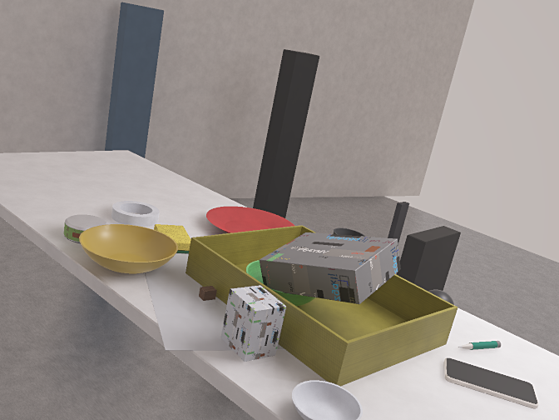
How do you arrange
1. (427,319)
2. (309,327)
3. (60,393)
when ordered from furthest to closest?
(60,393) → (427,319) → (309,327)

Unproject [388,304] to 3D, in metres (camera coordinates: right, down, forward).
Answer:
(0.212, 0.184, 1.131)

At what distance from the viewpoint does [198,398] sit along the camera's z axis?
2.23 meters

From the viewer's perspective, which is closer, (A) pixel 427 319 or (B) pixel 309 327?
(B) pixel 309 327

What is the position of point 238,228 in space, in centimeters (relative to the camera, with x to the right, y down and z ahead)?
(-10.1, 4.6, 140.6)

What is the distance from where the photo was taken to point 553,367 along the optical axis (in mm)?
1054

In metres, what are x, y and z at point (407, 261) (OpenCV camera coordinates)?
(0.632, 0.254, 2.890)

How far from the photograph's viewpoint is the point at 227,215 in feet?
4.80

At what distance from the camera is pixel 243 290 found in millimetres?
891

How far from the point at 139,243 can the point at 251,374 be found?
1.443 ft

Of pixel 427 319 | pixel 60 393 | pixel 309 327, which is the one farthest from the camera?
pixel 60 393

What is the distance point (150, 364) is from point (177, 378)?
141 mm

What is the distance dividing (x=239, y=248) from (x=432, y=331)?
1.346 feet

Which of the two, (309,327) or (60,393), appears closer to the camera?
(309,327)

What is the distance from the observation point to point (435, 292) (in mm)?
1106

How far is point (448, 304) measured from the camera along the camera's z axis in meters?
1.04

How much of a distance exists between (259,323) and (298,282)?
0.486ft

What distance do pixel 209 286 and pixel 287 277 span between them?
14.9 cm

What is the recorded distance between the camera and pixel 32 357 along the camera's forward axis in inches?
88.82

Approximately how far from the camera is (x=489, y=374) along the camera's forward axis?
3.158 feet

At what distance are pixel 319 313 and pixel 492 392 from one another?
0.31 meters

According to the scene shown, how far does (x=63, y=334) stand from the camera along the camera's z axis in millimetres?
2453
